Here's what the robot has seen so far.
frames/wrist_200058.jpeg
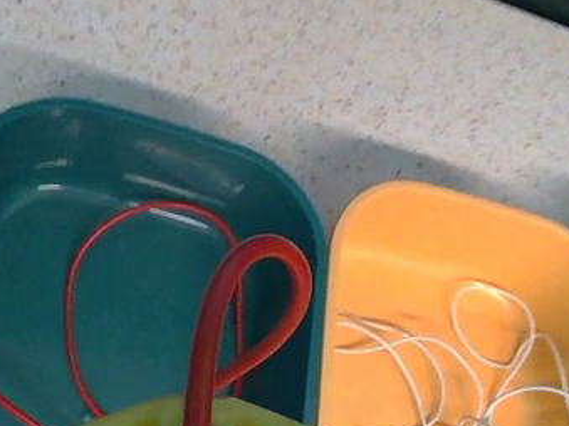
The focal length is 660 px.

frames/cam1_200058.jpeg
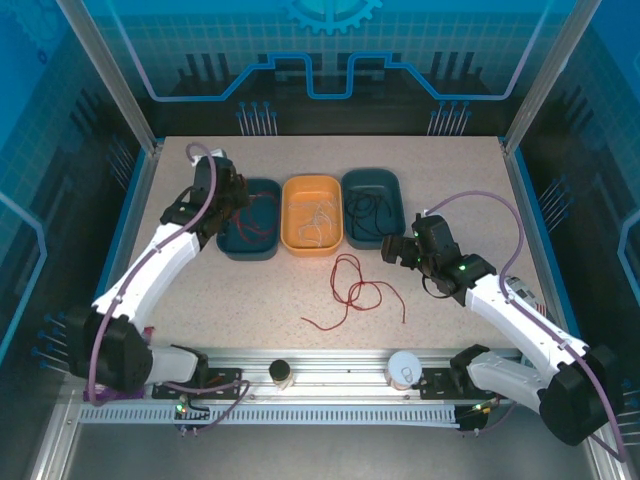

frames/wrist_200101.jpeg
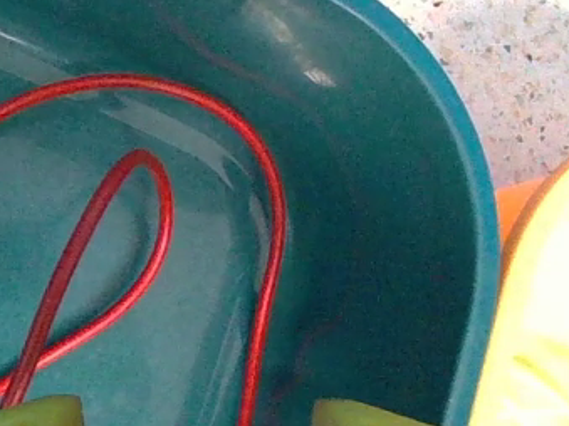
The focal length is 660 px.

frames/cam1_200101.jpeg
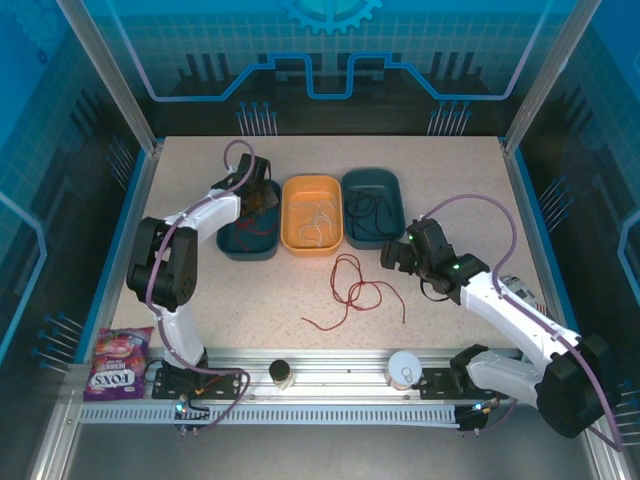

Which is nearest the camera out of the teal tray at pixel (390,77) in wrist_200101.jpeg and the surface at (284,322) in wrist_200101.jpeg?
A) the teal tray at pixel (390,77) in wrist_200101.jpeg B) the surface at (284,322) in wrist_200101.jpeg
A) the teal tray at pixel (390,77) in wrist_200101.jpeg

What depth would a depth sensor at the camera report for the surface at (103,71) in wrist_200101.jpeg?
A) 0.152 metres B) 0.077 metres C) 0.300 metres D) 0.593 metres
A) 0.152 metres

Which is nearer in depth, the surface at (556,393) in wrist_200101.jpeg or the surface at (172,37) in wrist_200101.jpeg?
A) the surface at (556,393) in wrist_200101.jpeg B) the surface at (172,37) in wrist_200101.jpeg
B) the surface at (172,37) in wrist_200101.jpeg

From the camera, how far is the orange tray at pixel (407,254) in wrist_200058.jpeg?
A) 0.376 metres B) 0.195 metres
A) 0.376 metres

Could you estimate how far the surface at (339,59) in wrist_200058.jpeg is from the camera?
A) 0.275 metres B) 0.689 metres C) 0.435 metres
C) 0.435 metres

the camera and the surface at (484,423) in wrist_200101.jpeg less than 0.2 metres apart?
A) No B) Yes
B) Yes

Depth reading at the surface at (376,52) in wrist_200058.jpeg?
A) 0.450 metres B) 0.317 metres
A) 0.450 metres

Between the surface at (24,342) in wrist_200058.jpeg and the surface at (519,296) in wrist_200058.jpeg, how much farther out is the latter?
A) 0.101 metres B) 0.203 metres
A) 0.101 metres

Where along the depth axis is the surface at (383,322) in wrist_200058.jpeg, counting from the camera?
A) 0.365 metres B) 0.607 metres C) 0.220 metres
A) 0.365 metres

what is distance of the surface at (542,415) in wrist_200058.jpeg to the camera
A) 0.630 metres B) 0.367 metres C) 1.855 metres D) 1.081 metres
B) 0.367 metres

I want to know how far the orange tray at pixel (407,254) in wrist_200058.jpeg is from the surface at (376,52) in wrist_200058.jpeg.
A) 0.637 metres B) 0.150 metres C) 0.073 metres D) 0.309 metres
B) 0.150 metres

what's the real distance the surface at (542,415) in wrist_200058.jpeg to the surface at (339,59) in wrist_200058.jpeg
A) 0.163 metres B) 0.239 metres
B) 0.239 metres

